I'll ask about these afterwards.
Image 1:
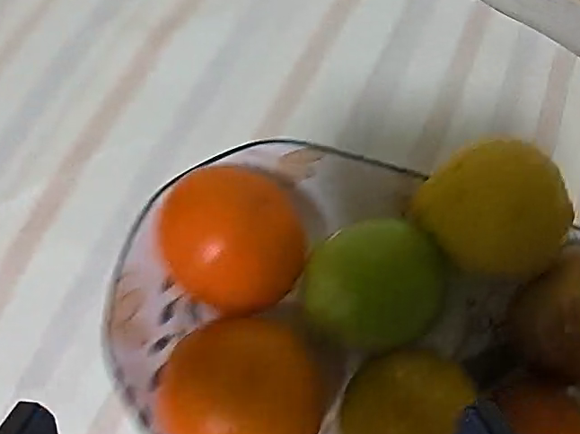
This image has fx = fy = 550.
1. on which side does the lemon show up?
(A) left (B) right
B
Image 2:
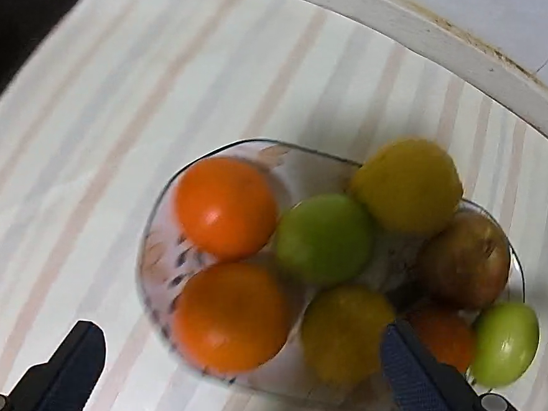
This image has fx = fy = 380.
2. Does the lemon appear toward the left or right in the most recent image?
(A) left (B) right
B
